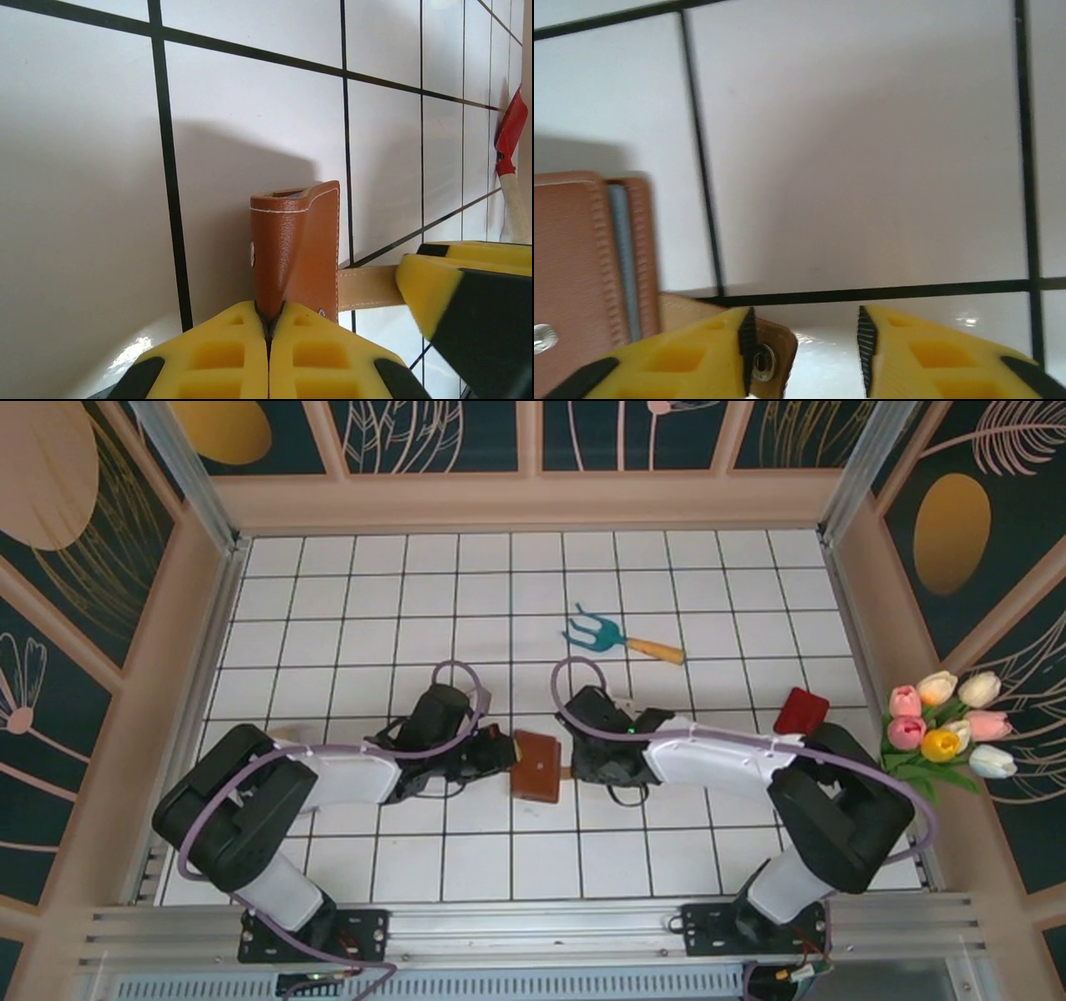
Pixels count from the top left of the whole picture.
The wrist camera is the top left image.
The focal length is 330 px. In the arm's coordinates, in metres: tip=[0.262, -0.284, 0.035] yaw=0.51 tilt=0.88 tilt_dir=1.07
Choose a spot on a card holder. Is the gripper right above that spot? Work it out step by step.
Card holder: pixel (296, 250)
Where the gripper would land: (210, 298)
Error right in the picture: about 0.001 m
Error up in the picture: about 0.022 m
Picture right, in the arm's axes = (cos(yaw), sin(yaw)) = (cos(0.51), sin(0.51)) = (0.873, 0.488)
Picture up, in the arm's axes = (-sin(yaw), cos(yaw)) = (-0.488, 0.873)
Move = error right * picture right + error up * picture up = 0.001 * (0.873, 0.488) + 0.022 * (-0.488, 0.873) = (-0.010, 0.020) m
Goal = tip + move = (0.262, -0.284) + (-0.010, 0.020) = (0.252, -0.264) m
Distance to move = sqrt((-0.010)^2 + 0.020^2) = 0.022 m
Lined up (within 0.02 m)? 0.022 >= 0.02, so no
